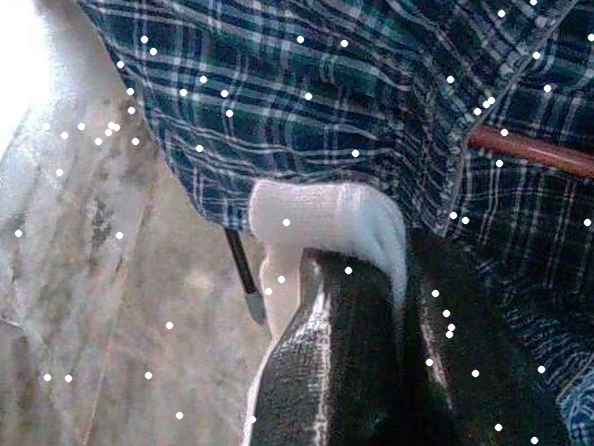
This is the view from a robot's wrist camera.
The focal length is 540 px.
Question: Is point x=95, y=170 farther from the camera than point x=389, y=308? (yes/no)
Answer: Yes

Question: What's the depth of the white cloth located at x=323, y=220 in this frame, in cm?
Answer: I'd estimate 7.4 cm.

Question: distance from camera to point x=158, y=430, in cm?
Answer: Its depth is about 73.9 cm.

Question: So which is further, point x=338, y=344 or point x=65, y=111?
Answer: Point x=65, y=111.

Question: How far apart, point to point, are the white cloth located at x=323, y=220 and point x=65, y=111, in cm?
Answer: Somewhere around 108.8 cm.

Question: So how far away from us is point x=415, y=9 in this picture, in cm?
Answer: 12.3 cm or so.

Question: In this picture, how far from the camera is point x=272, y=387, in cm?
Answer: It's 6.3 cm away.

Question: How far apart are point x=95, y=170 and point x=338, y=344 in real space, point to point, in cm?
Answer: That's roughly 98.4 cm.

